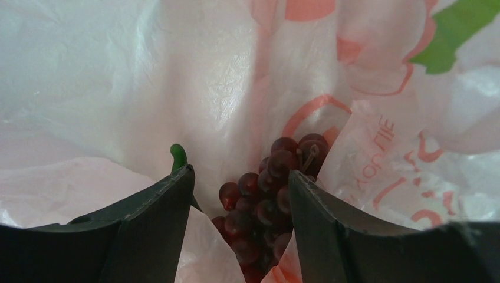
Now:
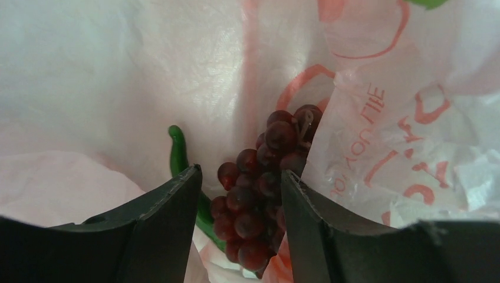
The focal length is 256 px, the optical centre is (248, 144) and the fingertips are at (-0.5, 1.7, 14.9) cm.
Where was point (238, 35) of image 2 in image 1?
[250, 60]
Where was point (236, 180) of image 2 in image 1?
[236, 202]
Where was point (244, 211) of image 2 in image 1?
[241, 236]
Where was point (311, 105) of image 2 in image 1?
[317, 134]
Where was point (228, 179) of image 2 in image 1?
[229, 199]
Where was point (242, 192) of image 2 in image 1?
[240, 216]
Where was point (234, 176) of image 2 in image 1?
[235, 197]
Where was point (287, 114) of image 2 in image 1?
[293, 142]
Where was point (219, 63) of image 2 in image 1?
[229, 86]
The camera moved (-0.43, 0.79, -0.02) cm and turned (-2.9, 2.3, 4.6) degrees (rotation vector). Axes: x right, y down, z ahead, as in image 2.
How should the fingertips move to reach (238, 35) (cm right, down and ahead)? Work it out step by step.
Match in image 1: (250, 60)
Lens distortion: small
Without the rotation = (250, 60) rotated by (2.9, -2.3, -4.6) degrees = (232, 46)
Disparity in y = 46 - 35 = 11 px
Pixels from centre = 46 - 144 = -98 px
Depth = (focal length · move down - pixels from centre · move ahead) / disparity = (256 · 0.79 - (-98) · (-0.02)) / 11 = (202.24 - 1.96) / 11 = 200.28 / 11 = 18.2 cm
Right of the camera = (x - centre x) · depth / focal length = (238 - 248) · 18.2 / 256 = -0.7 cm
Down from the camera = (y - centre y) · depth / focal length = (35 - 144) · 18.2 / 256 = -7.7 cm
From the fingertips = (right, down, depth) - fingertips = (-0.7, -7.7, 18.2) - (-0.5, 1.7, 14.9) = (-0.2, -9.4, 3.3) cm
Between the fingers? no
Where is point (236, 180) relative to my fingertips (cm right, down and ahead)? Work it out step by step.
Match in image 1: (236, 202)
Lens distortion: small, but there's too little parallax to triangulate reliably
Depth ≈ 20.3 cm
Right of the camera = (x - centre x) · depth / focal length = (236 - 248) · 20.3 / 256 = -1.0 cm
Down from the camera = (y - centre y) · depth / focal length = (180 - 144) · 20.3 / 256 = 2.9 cm
From the fingertips = (right, down, depth) - fingertips = (-1.0, 2.9, 20.3) - (-0.5, 1.7, 14.9) = (-0.5, 1.2, 5.4) cm
Between the fingers? no
